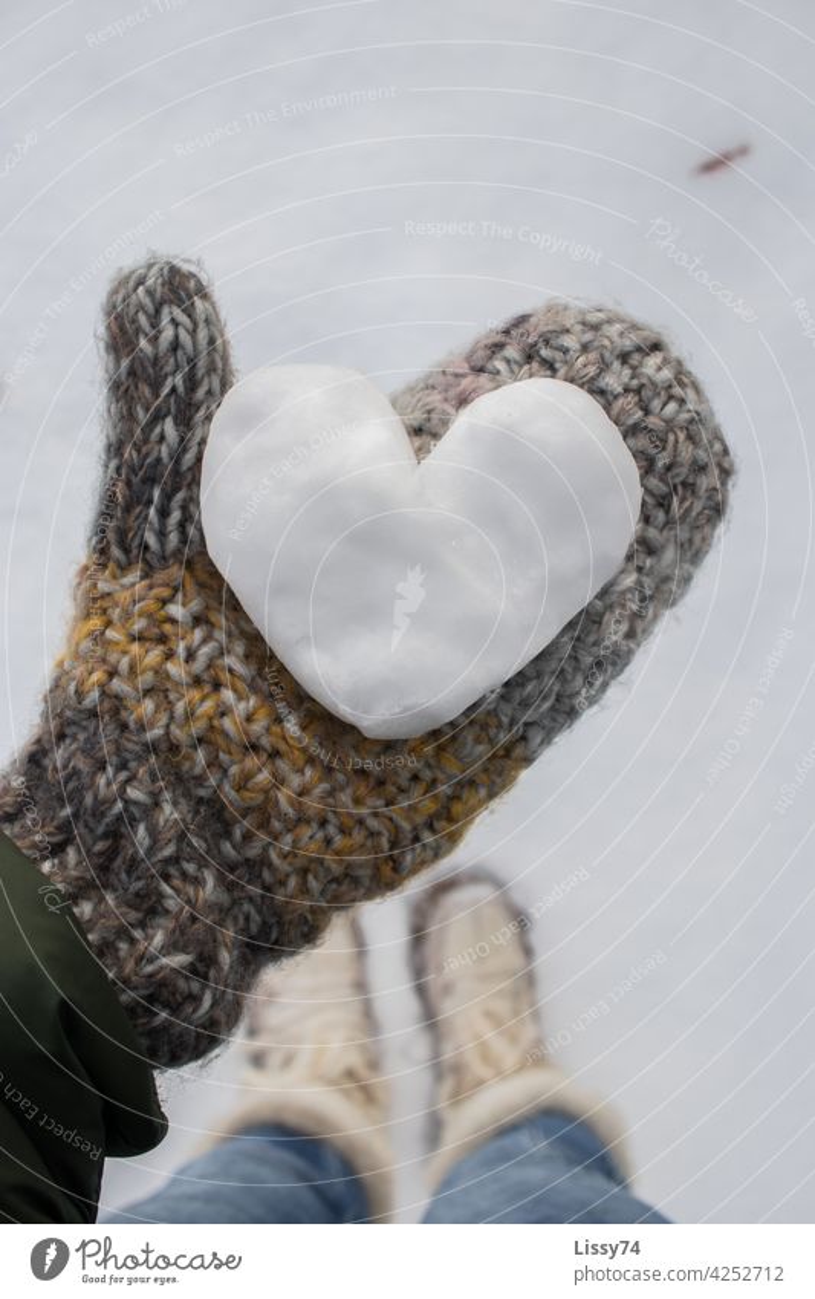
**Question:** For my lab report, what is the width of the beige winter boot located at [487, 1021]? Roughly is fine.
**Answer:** 0.1 meters.

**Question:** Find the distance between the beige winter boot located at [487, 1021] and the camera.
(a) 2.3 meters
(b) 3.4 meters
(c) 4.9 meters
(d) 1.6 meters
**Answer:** (d) 1.6 meters

